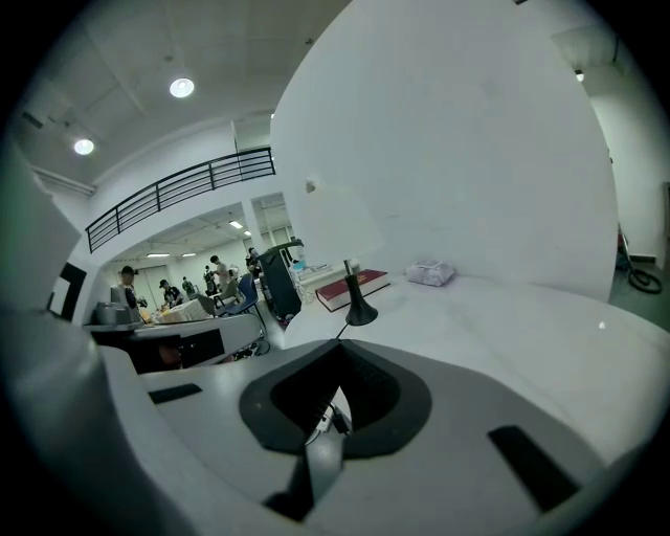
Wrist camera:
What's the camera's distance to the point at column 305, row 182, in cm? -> 163.6 cm.
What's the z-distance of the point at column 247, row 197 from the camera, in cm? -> 328.4 cm.
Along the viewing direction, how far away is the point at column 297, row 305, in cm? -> 215.8 cm.
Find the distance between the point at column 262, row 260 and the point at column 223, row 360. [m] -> 2.169 m.
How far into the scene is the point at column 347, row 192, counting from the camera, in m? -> 0.348 m.
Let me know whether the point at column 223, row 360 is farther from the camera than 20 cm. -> Nope.
